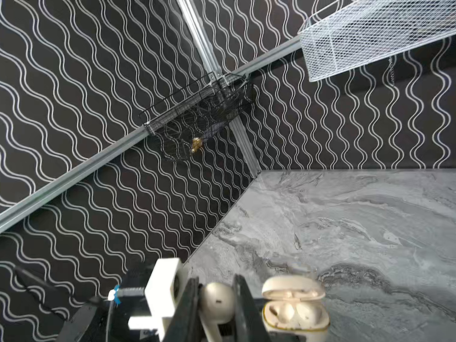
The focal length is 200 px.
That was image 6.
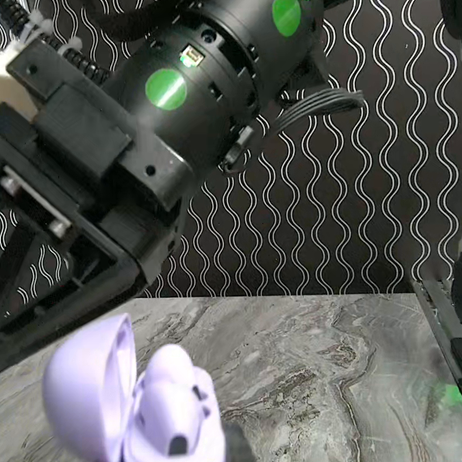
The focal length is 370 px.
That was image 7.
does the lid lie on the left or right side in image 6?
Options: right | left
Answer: right
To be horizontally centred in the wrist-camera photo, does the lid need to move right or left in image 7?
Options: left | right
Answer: right
